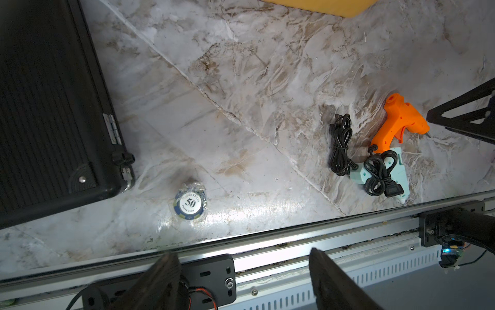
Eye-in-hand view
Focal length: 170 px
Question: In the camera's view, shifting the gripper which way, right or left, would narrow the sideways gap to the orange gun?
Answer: Right

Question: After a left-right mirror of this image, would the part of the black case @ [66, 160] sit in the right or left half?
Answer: Right

